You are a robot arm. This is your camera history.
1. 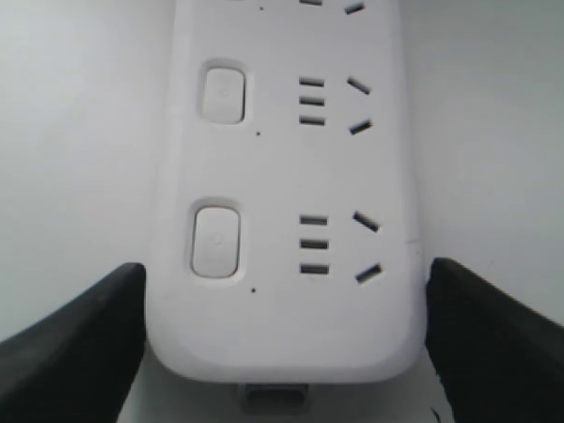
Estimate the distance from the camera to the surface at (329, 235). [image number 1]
That's 12.1 cm.

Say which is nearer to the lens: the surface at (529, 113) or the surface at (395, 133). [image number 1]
the surface at (395, 133)

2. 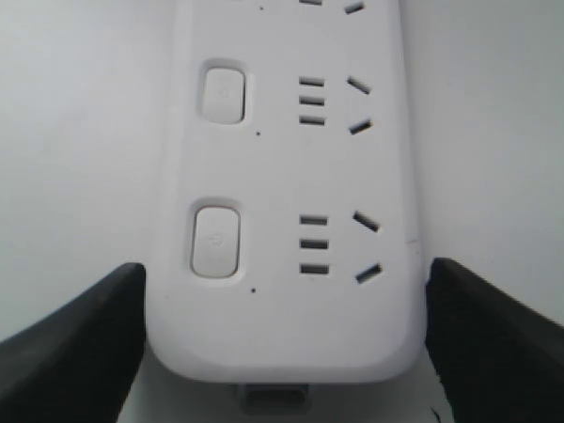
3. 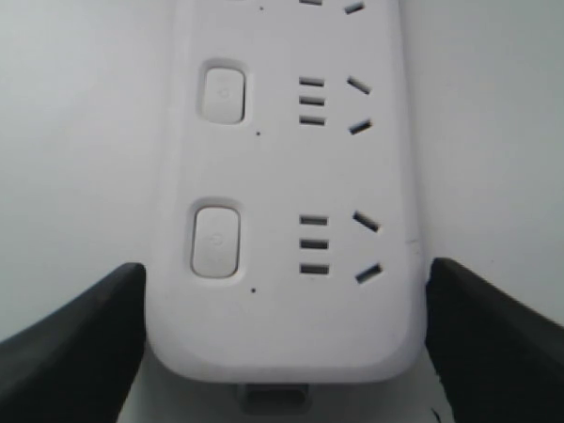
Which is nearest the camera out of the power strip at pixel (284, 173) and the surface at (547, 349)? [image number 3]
It looks like the surface at (547, 349) is nearer.

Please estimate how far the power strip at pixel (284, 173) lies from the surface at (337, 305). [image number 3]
Close to 3.7 cm.

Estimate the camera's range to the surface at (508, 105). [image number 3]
Close to 17.8 cm.

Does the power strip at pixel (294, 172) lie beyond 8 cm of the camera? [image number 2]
yes

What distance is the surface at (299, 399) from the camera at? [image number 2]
Estimated at 13.3 cm.

